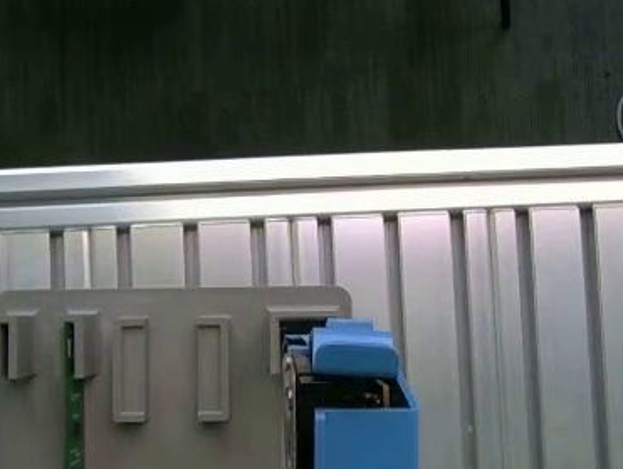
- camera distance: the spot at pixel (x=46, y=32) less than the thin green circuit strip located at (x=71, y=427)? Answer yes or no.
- No.
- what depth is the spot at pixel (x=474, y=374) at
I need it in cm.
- 39.2 centimeters.
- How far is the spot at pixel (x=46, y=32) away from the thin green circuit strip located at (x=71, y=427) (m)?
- 1.071 meters.
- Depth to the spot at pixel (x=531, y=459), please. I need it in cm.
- 38.8 centimeters.
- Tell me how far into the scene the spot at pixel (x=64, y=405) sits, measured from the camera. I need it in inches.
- 14.4 inches.
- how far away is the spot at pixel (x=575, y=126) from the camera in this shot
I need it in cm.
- 126.7 centimeters.
